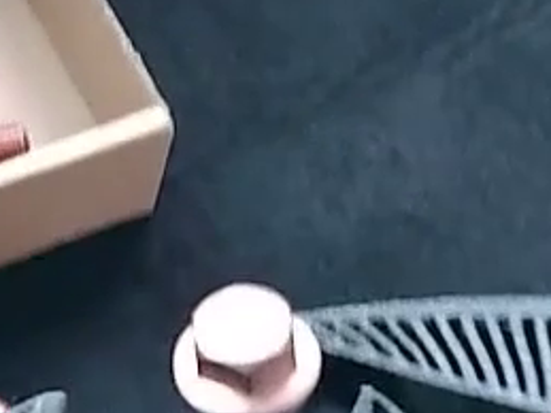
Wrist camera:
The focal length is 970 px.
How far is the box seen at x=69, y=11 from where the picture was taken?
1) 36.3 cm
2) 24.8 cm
2
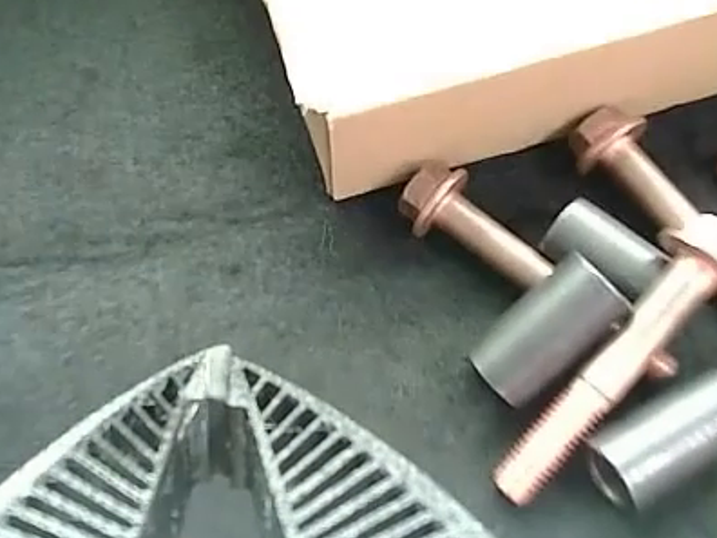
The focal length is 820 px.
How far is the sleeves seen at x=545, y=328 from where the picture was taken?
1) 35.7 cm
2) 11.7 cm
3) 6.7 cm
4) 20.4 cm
4
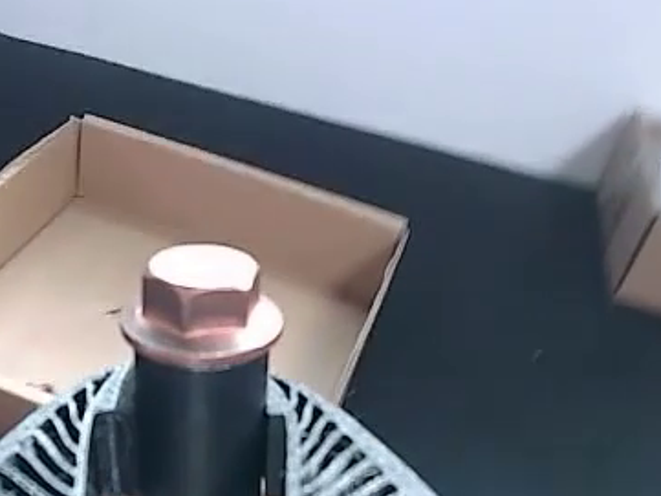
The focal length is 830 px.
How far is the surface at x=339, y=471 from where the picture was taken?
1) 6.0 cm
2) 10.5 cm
2
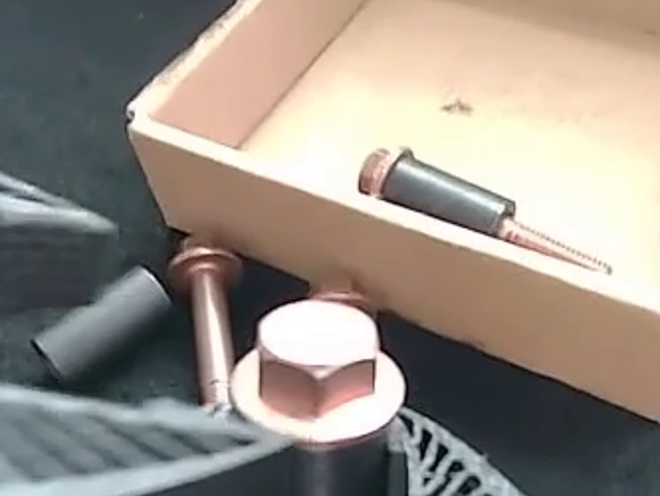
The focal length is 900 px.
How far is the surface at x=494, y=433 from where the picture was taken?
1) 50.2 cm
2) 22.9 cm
2
